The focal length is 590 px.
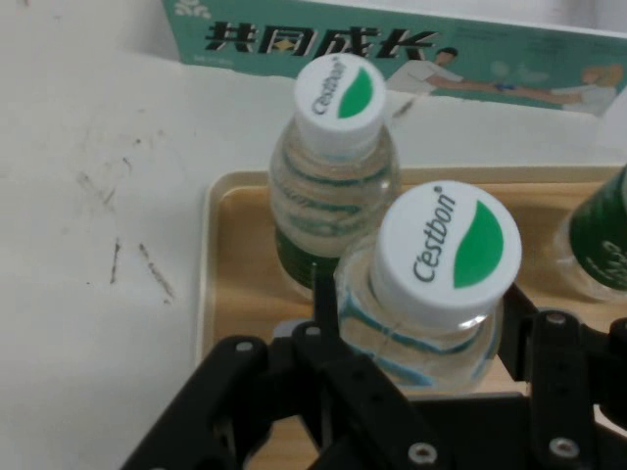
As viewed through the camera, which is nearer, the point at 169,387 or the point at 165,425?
the point at 165,425

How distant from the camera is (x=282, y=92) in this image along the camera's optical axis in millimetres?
419

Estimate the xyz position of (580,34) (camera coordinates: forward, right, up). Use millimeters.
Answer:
(343, 153, 115)

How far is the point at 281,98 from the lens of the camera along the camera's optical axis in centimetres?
41.8

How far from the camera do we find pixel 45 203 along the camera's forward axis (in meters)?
0.388

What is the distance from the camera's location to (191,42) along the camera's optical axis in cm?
40.1

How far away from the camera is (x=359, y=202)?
0.240 meters

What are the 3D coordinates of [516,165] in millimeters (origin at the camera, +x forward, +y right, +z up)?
(381, 129, 44)

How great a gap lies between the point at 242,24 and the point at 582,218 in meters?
0.234

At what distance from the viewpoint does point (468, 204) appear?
0.154 m

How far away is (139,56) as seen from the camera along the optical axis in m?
0.428

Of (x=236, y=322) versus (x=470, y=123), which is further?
(x=470, y=123)

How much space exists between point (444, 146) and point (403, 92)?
4.9cm

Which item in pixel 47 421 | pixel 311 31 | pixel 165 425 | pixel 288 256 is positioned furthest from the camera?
pixel 311 31

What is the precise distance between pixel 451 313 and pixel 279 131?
11.31 inches

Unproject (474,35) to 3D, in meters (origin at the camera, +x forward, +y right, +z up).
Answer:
(0.356, 0.095, 0.118)

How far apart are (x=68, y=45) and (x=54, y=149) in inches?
3.29

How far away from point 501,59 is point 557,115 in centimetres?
7.0

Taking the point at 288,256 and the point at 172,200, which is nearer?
the point at 288,256

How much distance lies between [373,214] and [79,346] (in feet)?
0.692

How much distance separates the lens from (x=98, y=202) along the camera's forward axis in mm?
389

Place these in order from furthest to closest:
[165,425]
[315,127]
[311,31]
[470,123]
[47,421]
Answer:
[470,123] → [311,31] → [47,421] → [315,127] → [165,425]

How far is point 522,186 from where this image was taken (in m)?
0.388
